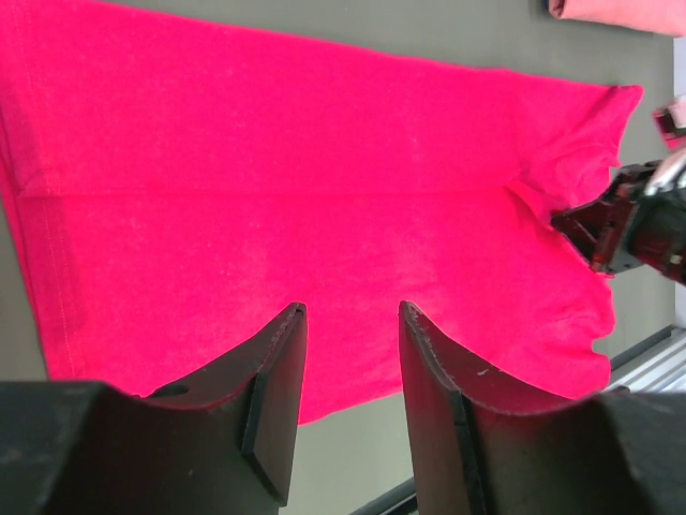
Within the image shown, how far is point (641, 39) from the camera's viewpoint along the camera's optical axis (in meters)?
0.561

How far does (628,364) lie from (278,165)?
2.035ft

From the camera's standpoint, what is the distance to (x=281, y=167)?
343 millimetres

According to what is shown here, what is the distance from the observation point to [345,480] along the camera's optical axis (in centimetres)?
41.3

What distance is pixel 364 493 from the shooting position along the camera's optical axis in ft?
1.399

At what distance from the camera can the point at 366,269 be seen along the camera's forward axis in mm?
393

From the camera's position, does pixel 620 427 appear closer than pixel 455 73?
Yes

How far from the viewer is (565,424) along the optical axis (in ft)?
0.127

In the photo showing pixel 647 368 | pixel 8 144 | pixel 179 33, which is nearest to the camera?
pixel 8 144

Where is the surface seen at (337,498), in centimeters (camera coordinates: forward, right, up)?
(41.1, -1.1, -23.7)

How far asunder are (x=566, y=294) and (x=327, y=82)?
0.402 meters

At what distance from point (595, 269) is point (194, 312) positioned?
1.188 ft

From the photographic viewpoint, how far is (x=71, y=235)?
280mm

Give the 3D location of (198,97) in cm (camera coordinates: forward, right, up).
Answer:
(30.8, -11.1, 11.9)

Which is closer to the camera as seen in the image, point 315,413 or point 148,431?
point 148,431

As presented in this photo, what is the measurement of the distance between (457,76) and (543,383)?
38.6 cm

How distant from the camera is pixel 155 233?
1.001 ft
